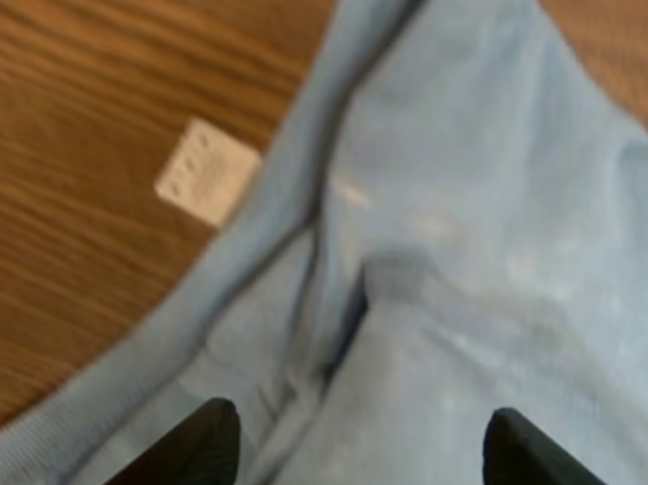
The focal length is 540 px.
1. Say someone nudges the small tag @ (x=211, y=165) straight toward the middle of the picture. Would it slide left or right?
Right.
2. In which direction, right or left, would the cloth @ (x=472, y=261) travel across the frame if it were taken away from the middle?
Right.
